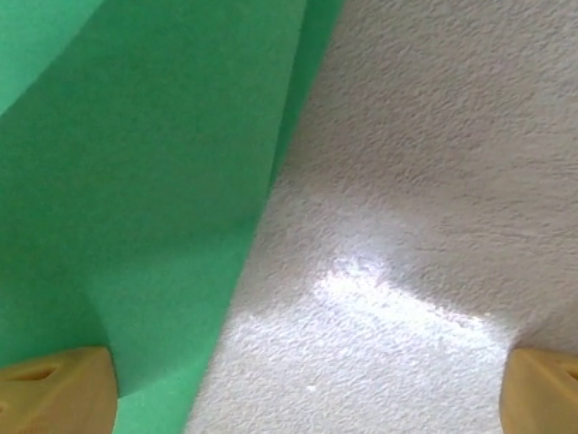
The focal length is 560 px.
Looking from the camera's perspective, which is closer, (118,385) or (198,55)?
(198,55)

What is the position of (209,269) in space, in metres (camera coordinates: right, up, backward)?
(-0.014, -0.009, -0.098)

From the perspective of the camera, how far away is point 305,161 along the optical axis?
8.8 centimetres

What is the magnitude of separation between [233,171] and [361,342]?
38 mm

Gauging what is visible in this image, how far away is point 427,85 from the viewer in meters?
0.077

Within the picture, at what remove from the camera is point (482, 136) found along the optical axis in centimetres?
7.8

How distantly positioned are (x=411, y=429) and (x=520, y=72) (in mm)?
66

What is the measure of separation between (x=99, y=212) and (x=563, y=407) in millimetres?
73

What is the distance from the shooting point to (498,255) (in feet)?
0.278

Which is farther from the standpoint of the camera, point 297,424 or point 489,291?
point 297,424

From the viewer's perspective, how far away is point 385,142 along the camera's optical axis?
0.082 metres

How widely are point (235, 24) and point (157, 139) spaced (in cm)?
2.1

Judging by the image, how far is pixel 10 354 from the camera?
0.105 m

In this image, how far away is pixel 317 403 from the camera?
108mm

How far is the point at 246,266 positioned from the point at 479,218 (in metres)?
0.041

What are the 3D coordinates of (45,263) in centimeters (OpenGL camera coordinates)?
(-4.1, -0.8, -9.5)

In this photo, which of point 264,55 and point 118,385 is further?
point 118,385

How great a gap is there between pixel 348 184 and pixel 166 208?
2.9cm

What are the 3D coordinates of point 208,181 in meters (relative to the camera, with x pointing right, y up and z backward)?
(-0.013, 0.006, -0.088)

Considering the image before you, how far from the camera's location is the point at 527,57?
0.072 metres

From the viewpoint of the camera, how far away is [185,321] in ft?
0.341
